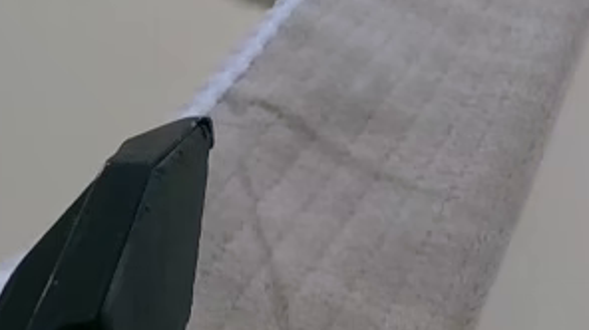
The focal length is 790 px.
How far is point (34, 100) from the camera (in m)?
0.275
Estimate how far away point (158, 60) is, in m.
0.290
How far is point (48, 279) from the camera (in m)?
0.083
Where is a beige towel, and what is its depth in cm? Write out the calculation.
Pixel: (387, 112)
Edge pixels: (253, 40), (538, 154)
Size in pixels = sqrt((538 - 253)**2 + (154 - 40)**2) = 307 px
True size ~ 11.1 cm
Distance from the camera = focal length * true size / size in pixels = 790 * 11.1 / 307 = 28.6 cm
